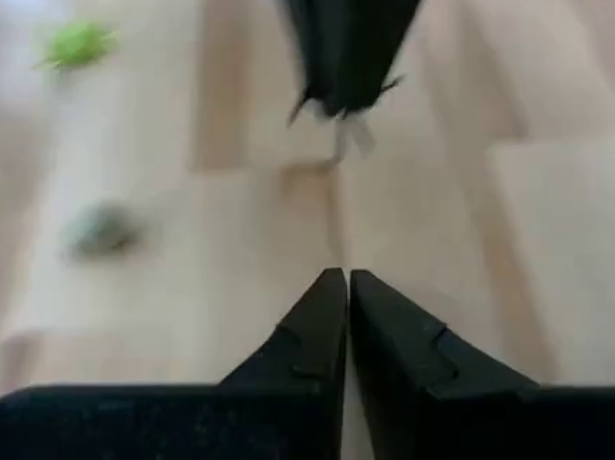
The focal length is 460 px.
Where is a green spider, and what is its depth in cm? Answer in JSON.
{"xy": [82, 43], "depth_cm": 17.2}
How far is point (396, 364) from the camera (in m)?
0.07
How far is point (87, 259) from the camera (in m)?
0.13
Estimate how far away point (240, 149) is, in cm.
14.3
